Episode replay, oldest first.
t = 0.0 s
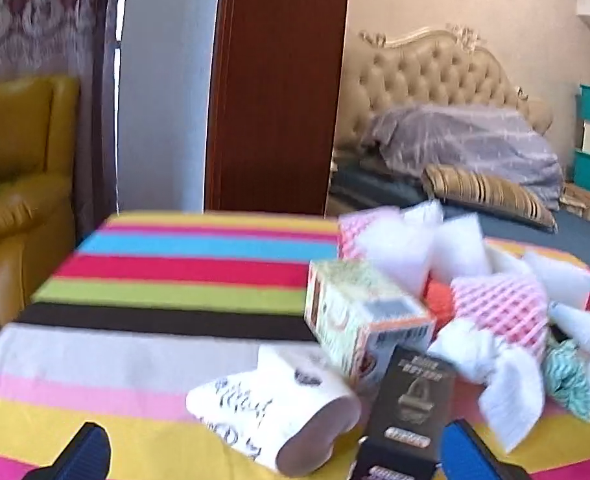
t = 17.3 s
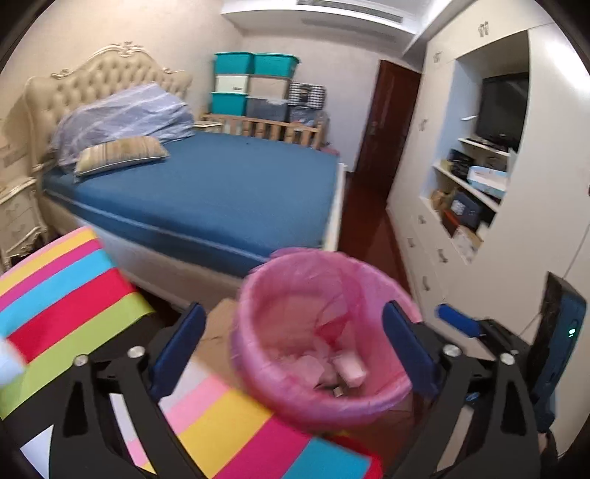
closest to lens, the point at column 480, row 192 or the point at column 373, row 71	point at column 480, row 192
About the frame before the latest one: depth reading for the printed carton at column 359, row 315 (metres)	0.2
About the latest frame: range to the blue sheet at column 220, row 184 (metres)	0.9
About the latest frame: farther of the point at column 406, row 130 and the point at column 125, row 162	point at column 406, row 130
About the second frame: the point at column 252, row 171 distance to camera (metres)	1.1
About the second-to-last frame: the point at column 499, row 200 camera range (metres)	1.4
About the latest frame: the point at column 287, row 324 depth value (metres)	0.4
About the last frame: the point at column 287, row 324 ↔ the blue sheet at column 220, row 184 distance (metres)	0.7
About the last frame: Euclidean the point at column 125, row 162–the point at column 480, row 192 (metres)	1.9
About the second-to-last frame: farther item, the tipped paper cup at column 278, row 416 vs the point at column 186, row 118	point at column 186, row 118
